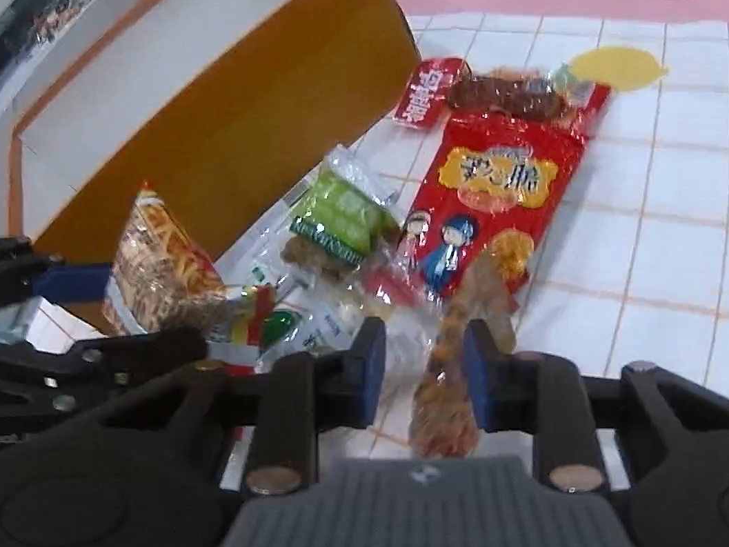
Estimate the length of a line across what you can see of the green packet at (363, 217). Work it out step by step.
Actual size ≈ 5.4 cm
Edges: (311, 186), (396, 238)
Apparent size = √((396 - 311)² + (238 - 186)²) = 100 px
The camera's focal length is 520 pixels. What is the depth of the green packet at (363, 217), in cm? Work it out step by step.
Distance = focal length × actual size / apparent size = 520 × 5.4 / 100 = 28.1 cm
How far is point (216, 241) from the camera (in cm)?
32.2
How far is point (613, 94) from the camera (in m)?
0.314
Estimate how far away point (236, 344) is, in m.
0.178
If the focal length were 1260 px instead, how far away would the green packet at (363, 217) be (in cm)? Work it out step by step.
Distance = focal length × actual size / apparent size = 1260 × 5.4 / 100 = 68.0 cm
